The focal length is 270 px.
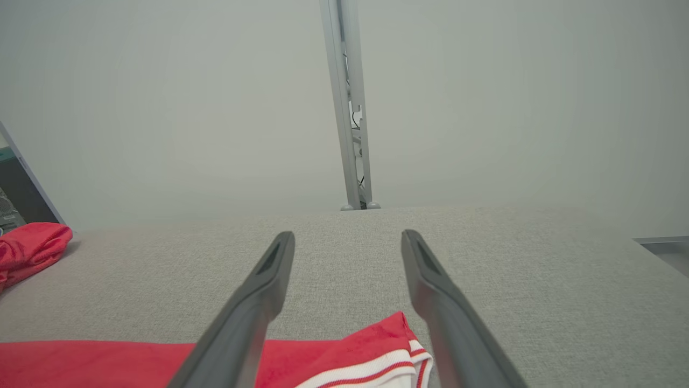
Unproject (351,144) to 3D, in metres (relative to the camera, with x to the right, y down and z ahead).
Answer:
(0.016, -0.182, 0.687)

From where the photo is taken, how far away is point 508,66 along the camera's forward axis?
0.563 meters

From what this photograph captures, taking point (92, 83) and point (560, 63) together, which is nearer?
point (560, 63)

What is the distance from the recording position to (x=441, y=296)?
0.256 feet

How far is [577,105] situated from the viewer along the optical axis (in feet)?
1.906

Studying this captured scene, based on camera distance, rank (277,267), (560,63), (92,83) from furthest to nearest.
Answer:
1. (92,83)
2. (560,63)
3. (277,267)

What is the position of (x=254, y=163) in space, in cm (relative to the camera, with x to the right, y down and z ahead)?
(-24.4, -14.2, 72.0)

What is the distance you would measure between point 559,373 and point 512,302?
0.066 metres

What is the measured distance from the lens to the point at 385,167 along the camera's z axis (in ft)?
2.327

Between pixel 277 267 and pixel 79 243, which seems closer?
pixel 277 267

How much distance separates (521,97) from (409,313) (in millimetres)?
600

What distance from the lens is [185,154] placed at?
2.366 feet

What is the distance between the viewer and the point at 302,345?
21.2 centimetres

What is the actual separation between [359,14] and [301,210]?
1.608 ft

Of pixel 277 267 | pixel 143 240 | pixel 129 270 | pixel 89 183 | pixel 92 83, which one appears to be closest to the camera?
pixel 277 267

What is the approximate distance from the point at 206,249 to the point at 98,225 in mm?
764

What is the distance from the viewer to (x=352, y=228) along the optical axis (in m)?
0.393

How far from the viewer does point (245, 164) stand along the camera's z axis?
72.3 cm

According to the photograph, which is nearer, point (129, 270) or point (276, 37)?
point (129, 270)

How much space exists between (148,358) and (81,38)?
31.89 inches

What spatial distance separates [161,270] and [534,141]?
79.0 cm

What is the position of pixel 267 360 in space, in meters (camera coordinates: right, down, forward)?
(-0.060, 0.112, 0.204)

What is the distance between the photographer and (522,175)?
0.674 m
